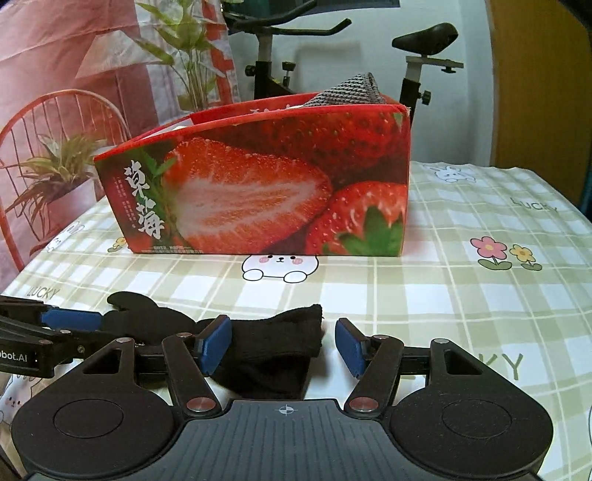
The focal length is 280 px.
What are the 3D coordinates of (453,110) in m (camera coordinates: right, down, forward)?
(0.731, -0.637, 0.895)

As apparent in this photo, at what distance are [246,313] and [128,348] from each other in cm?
13.0

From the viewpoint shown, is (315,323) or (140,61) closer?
(315,323)

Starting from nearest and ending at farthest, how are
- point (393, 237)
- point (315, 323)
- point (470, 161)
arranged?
1. point (315, 323)
2. point (393, 237)
3. point (470, 161)

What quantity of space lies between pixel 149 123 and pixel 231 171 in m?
0.63

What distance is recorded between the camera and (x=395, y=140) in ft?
0.55

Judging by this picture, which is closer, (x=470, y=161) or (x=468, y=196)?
(x=468, y=196)

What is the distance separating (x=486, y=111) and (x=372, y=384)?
3.180ft

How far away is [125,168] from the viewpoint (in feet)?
0.76

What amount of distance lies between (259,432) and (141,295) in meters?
0.21

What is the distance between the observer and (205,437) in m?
0.05

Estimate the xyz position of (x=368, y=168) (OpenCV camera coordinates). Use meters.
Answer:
(0.062, -0.065, 0.186)

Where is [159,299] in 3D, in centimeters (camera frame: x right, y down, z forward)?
(-11.3, 3.8, 23.2)

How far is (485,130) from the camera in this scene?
638 mm

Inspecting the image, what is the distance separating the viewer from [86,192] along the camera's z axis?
53.5 cm

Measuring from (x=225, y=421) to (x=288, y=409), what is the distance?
1.4cm

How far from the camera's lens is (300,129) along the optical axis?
0.18m

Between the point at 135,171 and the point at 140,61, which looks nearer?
the point at 135,171

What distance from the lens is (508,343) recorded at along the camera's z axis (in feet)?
0.43

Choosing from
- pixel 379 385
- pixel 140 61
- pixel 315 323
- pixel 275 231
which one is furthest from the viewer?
pixel 140 61

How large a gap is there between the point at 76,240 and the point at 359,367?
0.49m

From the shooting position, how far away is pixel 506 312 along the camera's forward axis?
0.495 feet

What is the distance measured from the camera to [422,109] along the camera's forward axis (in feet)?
3.16
